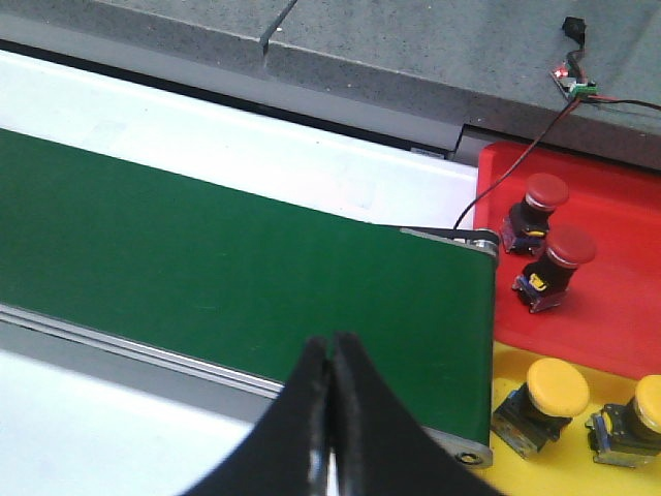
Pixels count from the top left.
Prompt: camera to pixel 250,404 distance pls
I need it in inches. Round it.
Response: 14 in

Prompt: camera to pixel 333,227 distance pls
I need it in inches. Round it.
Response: 15 in

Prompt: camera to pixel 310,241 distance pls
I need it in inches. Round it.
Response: 15 in

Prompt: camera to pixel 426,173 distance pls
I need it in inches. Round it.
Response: 22 in

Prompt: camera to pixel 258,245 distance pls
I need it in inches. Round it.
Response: 15 in

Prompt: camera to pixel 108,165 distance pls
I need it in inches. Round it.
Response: 16 in

